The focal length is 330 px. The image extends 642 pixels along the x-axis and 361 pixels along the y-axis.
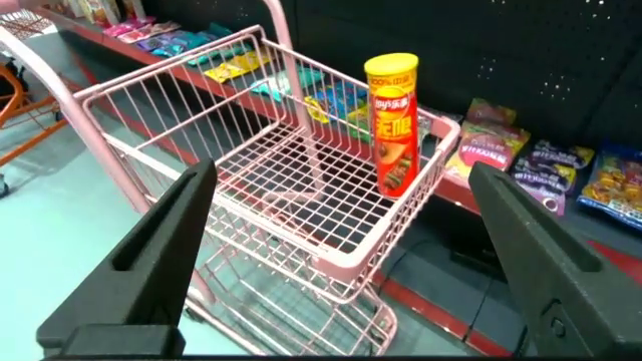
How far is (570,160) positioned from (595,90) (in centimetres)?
15.7

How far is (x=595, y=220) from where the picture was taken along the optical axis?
1.999 ft

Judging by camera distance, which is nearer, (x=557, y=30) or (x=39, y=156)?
(x=557, y=30)

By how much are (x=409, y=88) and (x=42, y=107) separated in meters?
2.271

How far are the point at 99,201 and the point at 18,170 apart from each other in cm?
53.8

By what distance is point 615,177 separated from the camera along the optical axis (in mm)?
652

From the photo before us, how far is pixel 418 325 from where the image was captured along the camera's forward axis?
37.89 inches

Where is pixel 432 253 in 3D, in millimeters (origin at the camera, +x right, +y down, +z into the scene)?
(354, 208, 1022)

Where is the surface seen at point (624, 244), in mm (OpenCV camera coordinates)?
(537, 100, 573)

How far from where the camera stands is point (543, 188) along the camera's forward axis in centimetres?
65.7

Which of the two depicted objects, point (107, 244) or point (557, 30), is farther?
point (107, 244)

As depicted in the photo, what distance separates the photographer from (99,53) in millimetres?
2162

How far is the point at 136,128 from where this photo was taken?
1.681m

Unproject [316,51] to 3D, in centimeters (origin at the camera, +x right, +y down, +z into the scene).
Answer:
(-1.2, -45.3, 108.6)

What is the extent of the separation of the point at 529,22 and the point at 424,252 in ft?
2.174

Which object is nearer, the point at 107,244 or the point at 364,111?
the point at 364,111

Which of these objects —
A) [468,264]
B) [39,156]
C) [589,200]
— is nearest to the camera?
[589,200]

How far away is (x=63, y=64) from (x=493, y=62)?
2.551 metres

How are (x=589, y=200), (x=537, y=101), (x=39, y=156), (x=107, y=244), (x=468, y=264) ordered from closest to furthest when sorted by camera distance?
(x=589, y=200), (x=537, y=101), (x=468, y=264), (x=107, y=244), (x=39, y=156)

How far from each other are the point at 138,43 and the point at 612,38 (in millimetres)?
1452

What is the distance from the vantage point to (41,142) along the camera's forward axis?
1.693 m

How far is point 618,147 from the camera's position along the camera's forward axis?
0.716 metres

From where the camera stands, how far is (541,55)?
0.722 meters
